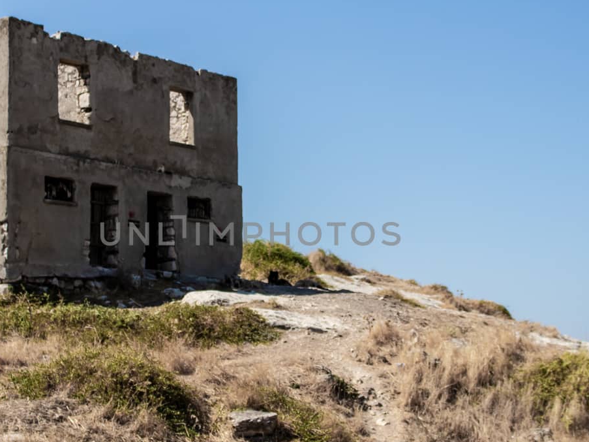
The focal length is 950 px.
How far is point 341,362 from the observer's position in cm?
1499

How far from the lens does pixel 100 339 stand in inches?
577

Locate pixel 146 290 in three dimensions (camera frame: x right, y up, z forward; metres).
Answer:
(-3.28, -1.55, 20.97)

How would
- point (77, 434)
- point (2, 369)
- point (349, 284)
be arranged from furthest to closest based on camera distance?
1. point (349, 284)
2. point (2, 369)
3. point (77, 434)

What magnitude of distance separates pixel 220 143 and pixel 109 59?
4.09 metres

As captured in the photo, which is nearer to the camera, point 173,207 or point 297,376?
point 297,376

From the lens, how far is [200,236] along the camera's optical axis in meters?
23.5

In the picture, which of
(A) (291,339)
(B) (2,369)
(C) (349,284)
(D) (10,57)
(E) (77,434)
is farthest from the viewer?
(C) (349,284)

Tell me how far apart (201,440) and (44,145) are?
11.0 metres

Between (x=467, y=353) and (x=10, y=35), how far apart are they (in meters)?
11.5

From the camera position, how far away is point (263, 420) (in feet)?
37.8

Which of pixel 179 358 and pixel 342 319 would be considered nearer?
pixel 179 358

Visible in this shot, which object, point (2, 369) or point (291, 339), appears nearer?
point (2, 369)

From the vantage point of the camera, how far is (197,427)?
11.3m

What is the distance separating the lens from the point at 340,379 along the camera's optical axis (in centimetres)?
1394

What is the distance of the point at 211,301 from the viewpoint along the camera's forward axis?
18.6 meters

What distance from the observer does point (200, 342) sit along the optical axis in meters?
15.4

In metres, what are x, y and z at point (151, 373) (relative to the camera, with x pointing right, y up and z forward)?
(-1.75, -1.86, 11.55)

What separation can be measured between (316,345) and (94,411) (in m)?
5.99

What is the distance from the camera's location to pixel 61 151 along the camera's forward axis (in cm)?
2051

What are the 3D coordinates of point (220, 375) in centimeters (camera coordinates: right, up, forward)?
(-103, -212, 1309)

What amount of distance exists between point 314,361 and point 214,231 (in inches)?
376

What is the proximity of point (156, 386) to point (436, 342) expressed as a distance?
5.81 meters
